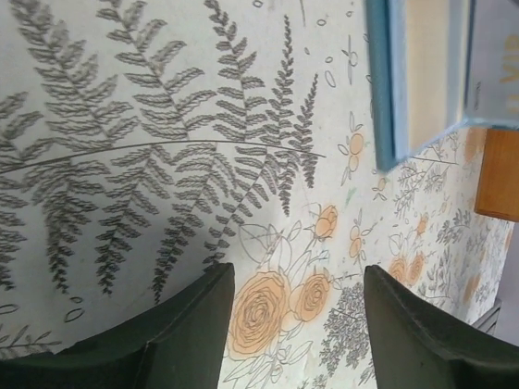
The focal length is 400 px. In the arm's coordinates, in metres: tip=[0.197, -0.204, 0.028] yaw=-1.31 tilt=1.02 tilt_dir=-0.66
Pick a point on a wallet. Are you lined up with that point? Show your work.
Wallet: at (383, 88)
Going straight down, the gripper lands at: (253, 255)
Gap right in the image ≈ 0.091 m
Gap up in the image ≈ 0.065 m
Image right, in the arm's axes = (cos(yaw), sin(yaw)) = (cos(-1.31), sin(-1.31)) = (0.258, -0.966)
Image up, in the arm's axes = (-sin(yaw), cos(yaw)) = (0.966, 0.258)
Move = gap right × image right + gap up × image up = 0.091 × (0.258, -0.966) + 0.065 × (0.966, 0.258) = (0.086, -0.071) m
Target = tip + move = (0.197, -0.204) + (0.086, -0.071) = (0.283, -0.275) m
Distance to move = √(0.086² + (-0.071)²) = 0.112 m
Lined up (within 0.02 m)? 0.112 ≥ 0.02, so no
